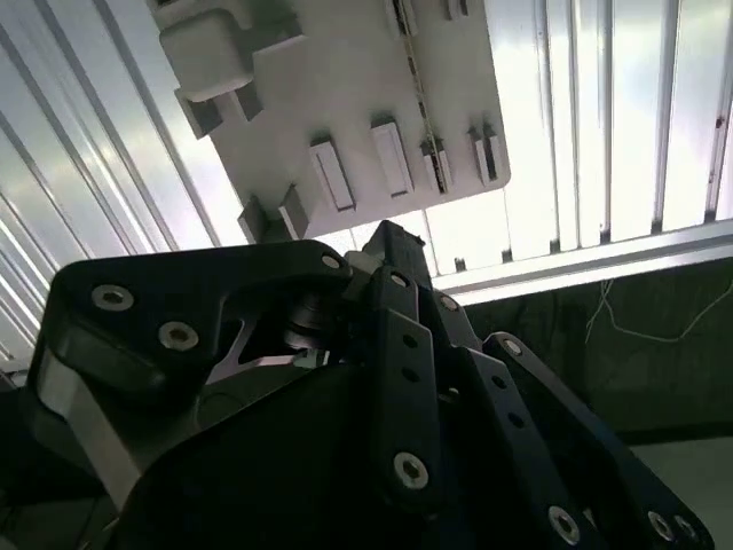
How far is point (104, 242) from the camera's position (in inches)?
15.66

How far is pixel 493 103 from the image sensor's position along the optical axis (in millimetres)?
315

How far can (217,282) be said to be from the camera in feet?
0.295

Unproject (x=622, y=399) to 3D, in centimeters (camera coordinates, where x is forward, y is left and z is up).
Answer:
(157.6, -90.3, -44.8)

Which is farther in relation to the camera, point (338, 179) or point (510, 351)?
point (338, 179)

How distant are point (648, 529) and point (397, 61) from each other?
0.960 ft

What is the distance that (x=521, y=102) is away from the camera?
320 millimetres

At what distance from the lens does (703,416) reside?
1.606 meters

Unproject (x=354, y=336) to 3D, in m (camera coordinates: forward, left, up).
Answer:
(0.107, 0.002, -0.015)

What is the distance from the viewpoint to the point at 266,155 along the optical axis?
13.44 inches

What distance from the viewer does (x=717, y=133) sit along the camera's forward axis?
0.330 m

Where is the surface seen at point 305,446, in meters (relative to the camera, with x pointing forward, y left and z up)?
(0.071, 0.009, -0.027)

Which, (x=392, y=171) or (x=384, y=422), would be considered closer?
(x=384, y=422)

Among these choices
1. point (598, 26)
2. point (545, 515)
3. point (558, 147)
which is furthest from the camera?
point (558, 147)

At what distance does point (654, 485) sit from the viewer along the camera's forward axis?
3.51 inches

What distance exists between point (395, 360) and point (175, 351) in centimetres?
3.9

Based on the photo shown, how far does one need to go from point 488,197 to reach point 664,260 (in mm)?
162

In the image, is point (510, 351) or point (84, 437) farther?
point (510, 351)

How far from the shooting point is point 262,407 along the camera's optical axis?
0.242ft

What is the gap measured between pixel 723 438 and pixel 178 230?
2048mm

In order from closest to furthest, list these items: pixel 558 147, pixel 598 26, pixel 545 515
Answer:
pixel 545 515
pixel 598 26
pixel 558 147

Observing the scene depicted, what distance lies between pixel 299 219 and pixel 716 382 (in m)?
1.761

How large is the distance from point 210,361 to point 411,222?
0.312m
